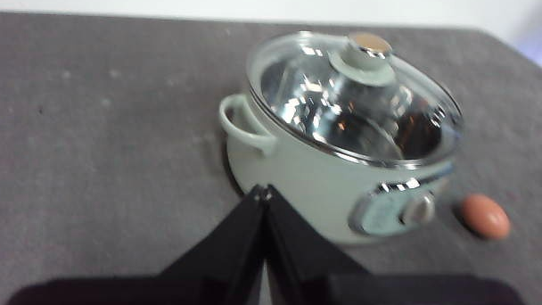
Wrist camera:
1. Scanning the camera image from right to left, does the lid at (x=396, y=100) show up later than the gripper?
No.
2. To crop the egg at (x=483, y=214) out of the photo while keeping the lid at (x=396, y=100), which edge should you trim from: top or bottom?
Bottom.
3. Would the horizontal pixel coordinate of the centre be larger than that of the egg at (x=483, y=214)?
No.
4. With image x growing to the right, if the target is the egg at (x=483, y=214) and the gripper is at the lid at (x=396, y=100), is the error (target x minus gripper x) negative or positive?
Positive.
